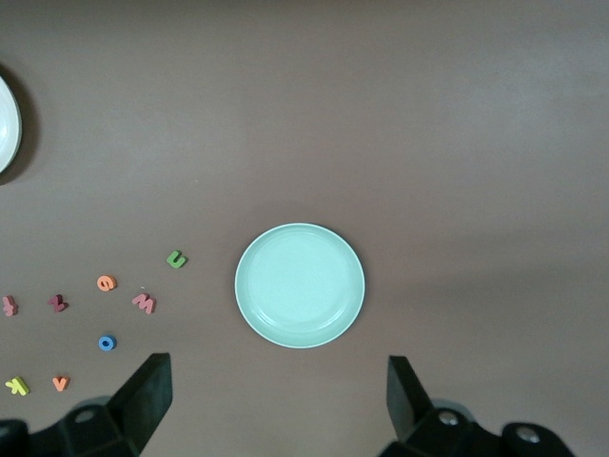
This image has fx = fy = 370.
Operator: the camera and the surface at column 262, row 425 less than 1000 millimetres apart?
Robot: Yep
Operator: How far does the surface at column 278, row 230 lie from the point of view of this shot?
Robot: Approximately 555 millimetres.
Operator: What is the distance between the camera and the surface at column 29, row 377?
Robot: Looks like 629 millimetres.
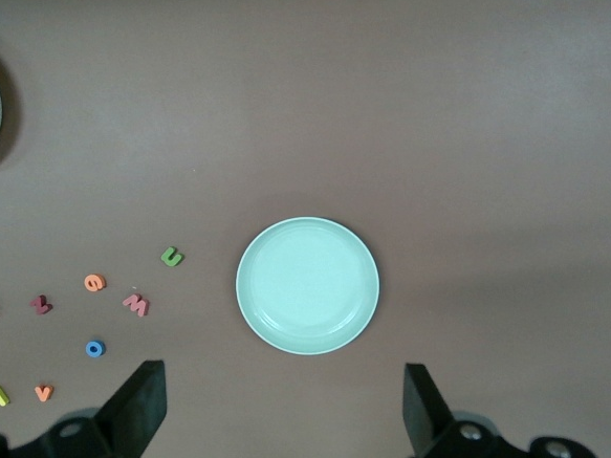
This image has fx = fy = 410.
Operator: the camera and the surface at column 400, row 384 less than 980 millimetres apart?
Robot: Yep
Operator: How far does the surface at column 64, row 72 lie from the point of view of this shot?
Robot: Approximately 560 millimetres.
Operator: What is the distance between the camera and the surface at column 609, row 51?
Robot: Looks like 513 millimetres.
